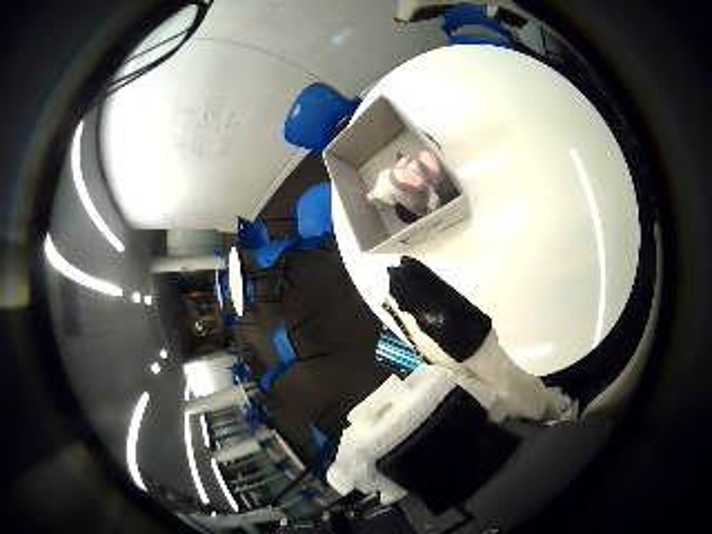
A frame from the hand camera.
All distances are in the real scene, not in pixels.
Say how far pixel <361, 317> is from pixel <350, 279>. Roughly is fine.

15 in

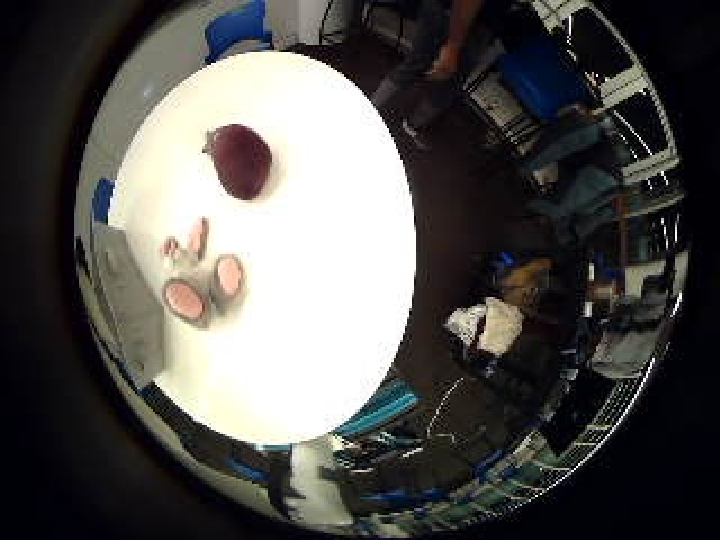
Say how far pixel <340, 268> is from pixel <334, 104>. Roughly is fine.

12 in

